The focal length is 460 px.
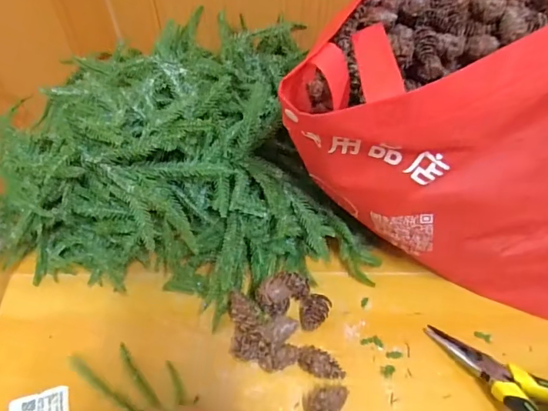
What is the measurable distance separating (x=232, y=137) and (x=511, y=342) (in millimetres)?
307

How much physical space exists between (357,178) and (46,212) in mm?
278

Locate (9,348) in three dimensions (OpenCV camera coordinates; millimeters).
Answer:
(-242, 131, 410)

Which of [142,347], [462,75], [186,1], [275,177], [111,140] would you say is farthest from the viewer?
[186,1]

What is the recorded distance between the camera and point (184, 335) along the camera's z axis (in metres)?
0.414

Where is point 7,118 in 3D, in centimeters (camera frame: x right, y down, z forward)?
(-27.1, -8.8, 45.4)

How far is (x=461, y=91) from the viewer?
0.290 m

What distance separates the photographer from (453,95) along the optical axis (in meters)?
0.289

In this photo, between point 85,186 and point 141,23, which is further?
point 141,23

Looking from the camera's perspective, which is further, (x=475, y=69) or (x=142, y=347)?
(x=142, y=347)

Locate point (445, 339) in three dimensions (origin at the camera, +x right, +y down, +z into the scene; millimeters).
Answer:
(150, 118, 412)

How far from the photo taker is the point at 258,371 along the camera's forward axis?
397mm

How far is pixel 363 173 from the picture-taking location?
1.147 ft

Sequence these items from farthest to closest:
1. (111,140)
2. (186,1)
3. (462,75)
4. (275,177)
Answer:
(186,1) → (275,177) → (111,140) → (462,75)

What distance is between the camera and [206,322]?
42.3 centimetres

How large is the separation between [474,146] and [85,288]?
14.57 inches

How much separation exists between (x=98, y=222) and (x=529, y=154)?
367 mm

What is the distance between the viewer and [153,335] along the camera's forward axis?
0.413 metres

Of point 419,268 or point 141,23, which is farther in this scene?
point 141,23

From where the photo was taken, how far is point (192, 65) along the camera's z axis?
1.400 feet

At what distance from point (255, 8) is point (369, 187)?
32.8cm

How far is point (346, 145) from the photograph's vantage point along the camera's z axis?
13.39 inches

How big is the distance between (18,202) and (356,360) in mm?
340
